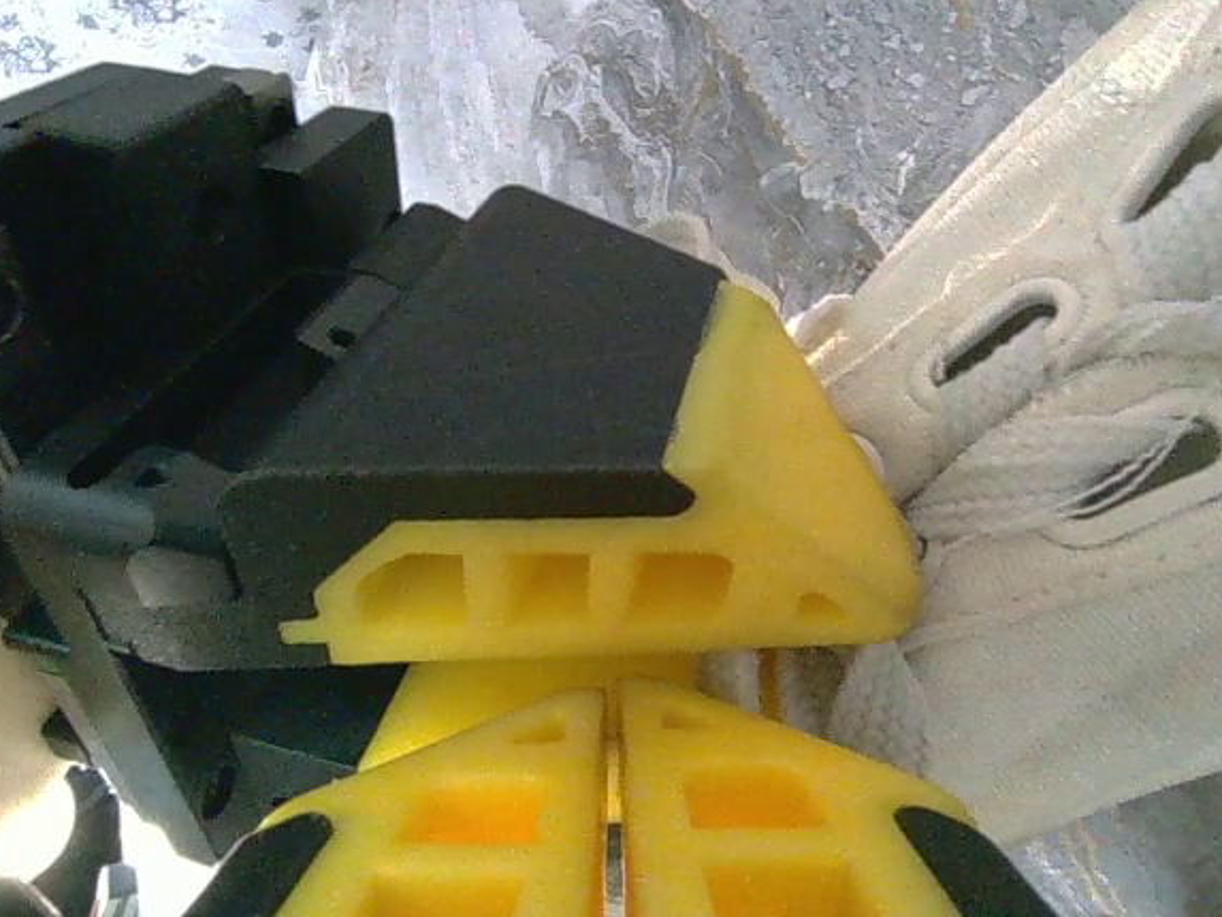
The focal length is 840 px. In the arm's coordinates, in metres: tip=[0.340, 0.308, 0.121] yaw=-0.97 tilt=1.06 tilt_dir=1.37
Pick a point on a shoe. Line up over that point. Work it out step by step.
Shoe: at (1056, 363)
Where the gripper would land: (1036, 665)
Gap right in the image ≈ 0.038 m
Gap up in the image ≈ 0.039 m
Image right, in the arm's axes = (cos(yaw), sin(yaw)) = (cos(-0.97), sin(-0.97)) = (0.565, -0.825)
Image up, in the arm's axes = (-sin(yaw), cos(yaw)) = (0.825, 0.565)
Move = gap right × image right + gap up × image up = 0.038 × (0.565, -0.825) + 0.039 × (0.825, 0.565) = (0.054, -0.009) m
New position = tip + move = (0.340, 0.308) + (0.054, -0.009) = (0.394, 0.299) m
Distance to move = √(0.054² + (-0.009)²) = 0.055 m
Lined up before the move (within 0.02 m)? 0.055 ≥ 0.02, so no
